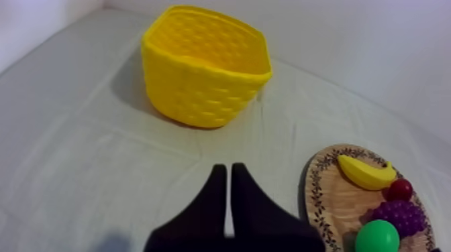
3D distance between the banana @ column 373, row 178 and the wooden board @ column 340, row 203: 8cm
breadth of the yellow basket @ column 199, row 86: 17cm
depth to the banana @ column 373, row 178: 39cm
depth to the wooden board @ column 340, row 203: 37cm
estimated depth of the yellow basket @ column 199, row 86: 33cm
